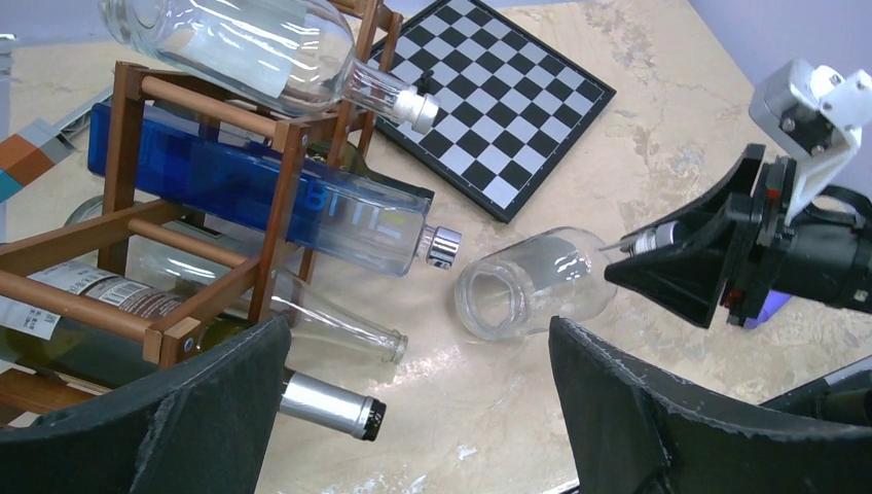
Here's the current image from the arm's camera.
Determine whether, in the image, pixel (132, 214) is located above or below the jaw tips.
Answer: Pixel (132, 214) appears above the jaw tips in the image.
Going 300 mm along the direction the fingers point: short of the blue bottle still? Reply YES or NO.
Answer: NO.
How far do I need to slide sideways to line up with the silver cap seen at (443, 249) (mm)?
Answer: Roughly 9 mm to the right.
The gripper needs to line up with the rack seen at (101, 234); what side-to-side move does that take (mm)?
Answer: For the rack: 229 mm to the left.
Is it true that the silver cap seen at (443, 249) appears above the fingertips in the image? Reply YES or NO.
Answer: YES.
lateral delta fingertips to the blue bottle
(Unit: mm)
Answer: It's 60 mm to the left.
